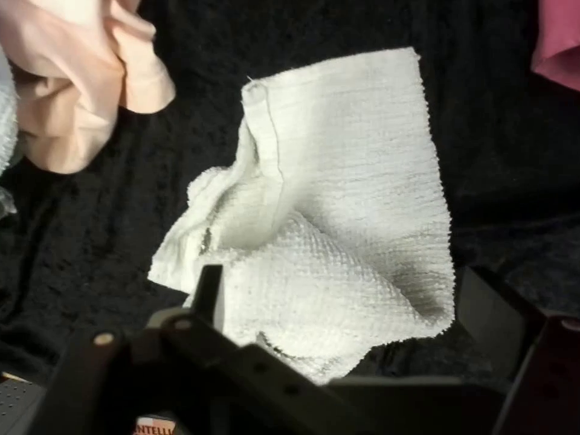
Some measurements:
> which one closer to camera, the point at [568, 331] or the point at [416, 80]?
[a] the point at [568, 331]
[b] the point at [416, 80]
a
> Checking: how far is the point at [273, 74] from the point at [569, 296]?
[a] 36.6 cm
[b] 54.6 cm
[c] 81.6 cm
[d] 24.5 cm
d
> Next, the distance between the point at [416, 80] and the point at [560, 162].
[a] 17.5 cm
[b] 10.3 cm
b
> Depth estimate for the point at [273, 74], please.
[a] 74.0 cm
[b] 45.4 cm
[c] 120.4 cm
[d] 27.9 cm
d
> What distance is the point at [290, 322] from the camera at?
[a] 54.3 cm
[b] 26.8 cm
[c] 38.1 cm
b
